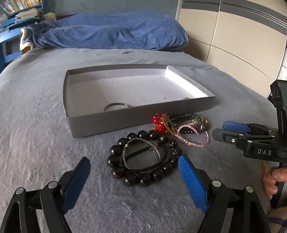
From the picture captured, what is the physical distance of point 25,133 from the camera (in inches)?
5.40

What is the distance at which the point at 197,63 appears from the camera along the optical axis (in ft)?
2.493

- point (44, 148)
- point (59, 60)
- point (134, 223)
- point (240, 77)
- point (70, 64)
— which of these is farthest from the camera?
point (240, 77)

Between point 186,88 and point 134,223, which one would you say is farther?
point 186,88

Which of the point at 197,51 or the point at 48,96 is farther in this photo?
the point at 197,51

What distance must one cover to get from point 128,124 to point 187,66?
0.589 meters

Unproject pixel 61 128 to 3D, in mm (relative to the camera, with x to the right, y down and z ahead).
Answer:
(-120, 17, 163)

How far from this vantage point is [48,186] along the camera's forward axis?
0.182ft

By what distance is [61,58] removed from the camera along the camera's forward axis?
471 mm

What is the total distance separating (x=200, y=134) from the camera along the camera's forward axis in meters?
0.203

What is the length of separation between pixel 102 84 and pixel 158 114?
16.3cm

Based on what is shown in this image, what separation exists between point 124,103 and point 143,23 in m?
1.048

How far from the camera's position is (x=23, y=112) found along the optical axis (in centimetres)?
17.0

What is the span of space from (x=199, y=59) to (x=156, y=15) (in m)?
0.854

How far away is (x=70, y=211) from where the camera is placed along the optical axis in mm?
81

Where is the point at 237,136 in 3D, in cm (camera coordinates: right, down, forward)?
(13.1, 2.6, 14.4)

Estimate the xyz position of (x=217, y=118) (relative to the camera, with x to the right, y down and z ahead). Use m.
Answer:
(0.163, 0.002, 0.255)

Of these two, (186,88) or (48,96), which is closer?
(48,96)

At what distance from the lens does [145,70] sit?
357 mm

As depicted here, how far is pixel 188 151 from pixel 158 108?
2.93 inches

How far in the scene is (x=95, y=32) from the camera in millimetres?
771

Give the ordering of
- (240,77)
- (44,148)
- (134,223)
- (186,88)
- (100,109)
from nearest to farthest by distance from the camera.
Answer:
(134,223) → (44,148) → (100,109) → (186,88) → (240,77)

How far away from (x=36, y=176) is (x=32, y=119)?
0.117 m
